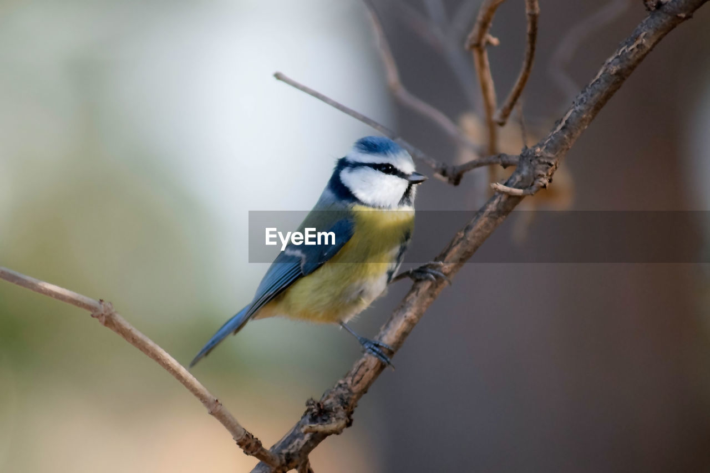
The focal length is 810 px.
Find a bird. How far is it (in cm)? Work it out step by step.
Location: (354, 249)
Opposite edges: (192, 366), (411, 157)
Apparent span = sqrt((411 - 192)^2 + (366 - 157)^2) = 303 px
Real span: about 11.0 cm
Depth = focal length * real span / apparent span = 810 * 11.0 / 303 = 29.4 cm
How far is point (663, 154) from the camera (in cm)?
36.3
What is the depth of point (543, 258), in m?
0.368
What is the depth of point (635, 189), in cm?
36.4
